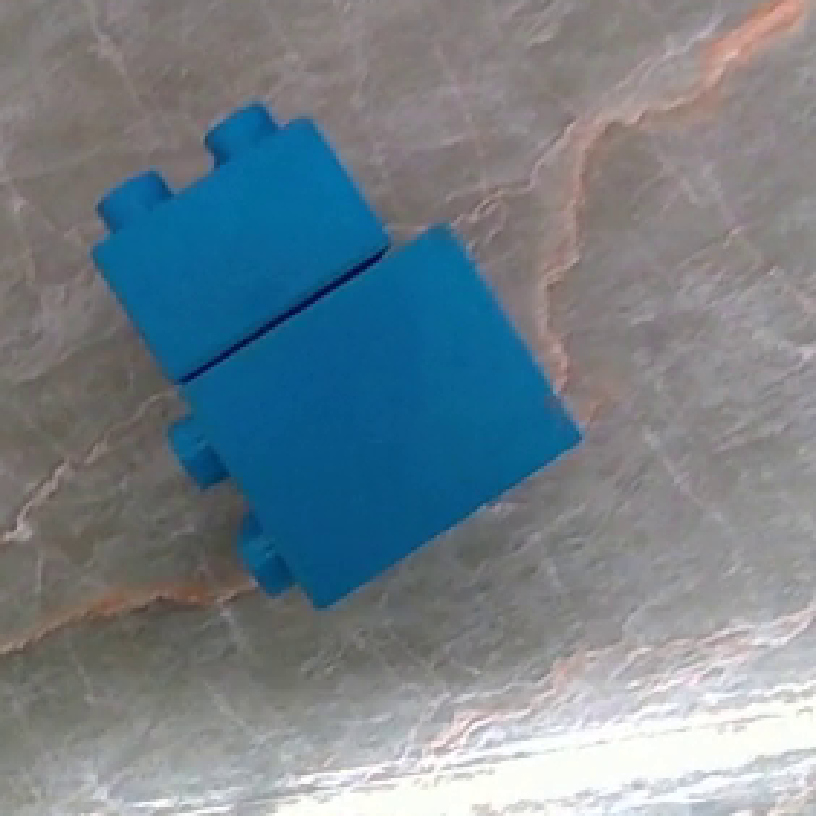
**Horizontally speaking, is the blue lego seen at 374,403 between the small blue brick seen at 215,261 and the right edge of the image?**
yes

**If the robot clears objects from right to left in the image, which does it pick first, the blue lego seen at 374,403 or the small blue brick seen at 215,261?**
the blue lego

